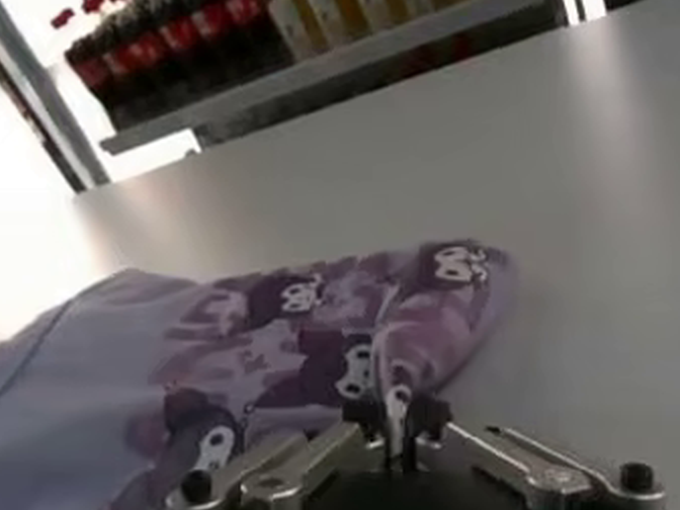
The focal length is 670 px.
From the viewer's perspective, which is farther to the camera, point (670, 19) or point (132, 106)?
point (132, 106)

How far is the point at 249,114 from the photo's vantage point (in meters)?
1.510

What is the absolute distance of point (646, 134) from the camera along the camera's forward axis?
333 millimetres

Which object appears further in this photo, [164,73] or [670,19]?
[164,73]

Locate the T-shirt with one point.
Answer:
[189,393]

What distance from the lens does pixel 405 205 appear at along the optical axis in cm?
38.8

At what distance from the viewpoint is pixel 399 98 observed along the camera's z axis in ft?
1.768

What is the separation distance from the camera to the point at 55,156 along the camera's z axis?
1329mm

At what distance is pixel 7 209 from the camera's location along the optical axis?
255.5cm

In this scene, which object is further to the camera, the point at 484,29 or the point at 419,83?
the point at 484,29

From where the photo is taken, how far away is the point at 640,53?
410 mm

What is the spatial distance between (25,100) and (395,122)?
3.356 ft

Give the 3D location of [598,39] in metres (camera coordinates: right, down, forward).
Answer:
(0.179, -0.149, 0.457)

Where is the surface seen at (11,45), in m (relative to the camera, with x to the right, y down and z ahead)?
(-0.992, -0.633, 2.090)

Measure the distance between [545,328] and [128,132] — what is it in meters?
1.227

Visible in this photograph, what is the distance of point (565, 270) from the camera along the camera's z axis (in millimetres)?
276

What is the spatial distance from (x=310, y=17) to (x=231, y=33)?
0.502 ft

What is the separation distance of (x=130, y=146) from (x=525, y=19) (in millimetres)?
801
